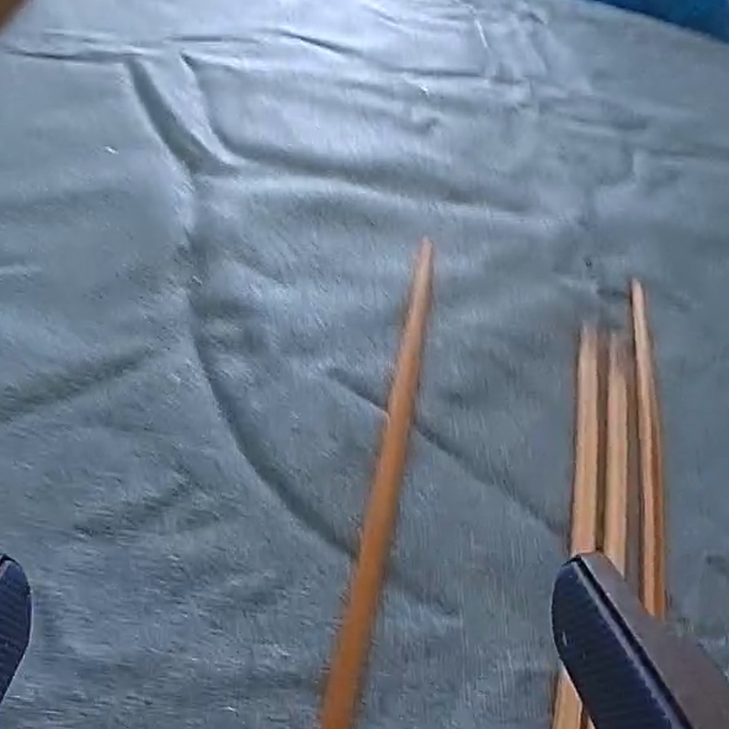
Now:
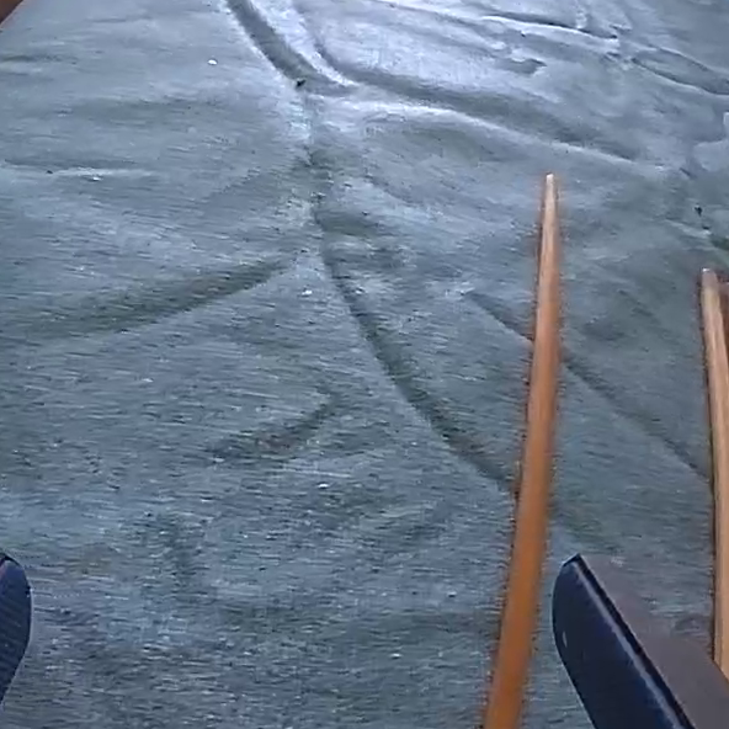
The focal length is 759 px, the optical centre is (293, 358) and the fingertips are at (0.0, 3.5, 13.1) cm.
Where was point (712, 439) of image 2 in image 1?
[573, 496]
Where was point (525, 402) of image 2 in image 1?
[372, 471]
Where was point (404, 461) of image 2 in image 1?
[250, 533]
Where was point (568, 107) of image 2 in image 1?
[461, 166]
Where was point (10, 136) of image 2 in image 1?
out of view
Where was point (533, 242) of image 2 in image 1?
[402, 312]
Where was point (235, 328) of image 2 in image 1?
[107, 414]
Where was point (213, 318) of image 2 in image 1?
[88, 405]
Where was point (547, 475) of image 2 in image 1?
[387, 542]
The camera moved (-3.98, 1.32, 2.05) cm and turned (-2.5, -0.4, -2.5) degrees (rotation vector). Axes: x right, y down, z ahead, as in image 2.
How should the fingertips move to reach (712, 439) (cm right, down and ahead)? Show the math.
Match in image 1: (573, 496)
Lens distortion: too large to triangulate
Depth: about 20.5 cm
Right of the camera: about 12.8 cm
Down from the camera: about 2.5 cm
From the fingertips = (right, down, depth) - fingertips = (12.8, 2.5, 20.5) - (0.0, 3.5, 13.1) = (12.8, -1.0, 7.4) cm
Between the fingers? no
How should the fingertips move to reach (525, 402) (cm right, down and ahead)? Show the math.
Match in image 1: (372, 471)
Lens distortion: small
With the camera's turn undone = (372, 471) rotated by (2.5, 0.4, 2.5) degrees = (373, 441)
Disparity in x = 373 - 525 = -152 px
Pixels from centre = 373 - 293 = 80 px
Depth = (focal length * move right - pixels from centre * move ahead) / disparity = (759 * (-3.98) - 80 * 2.05) / (-152) = (-3020.82 - 164) / (-152) = -3184.82 / (-152) = 21.0 cm
Right of the camera: about 6.6 cm
Down from the camera: about 1.3 cm
From the fingertips = (right, down, depth) - fingertips = (6.6, 1.3, 21.0) - (0.0, 3.5, 13.1) = (6.6, -2.2, 7.9) cm
Between the fingers? no
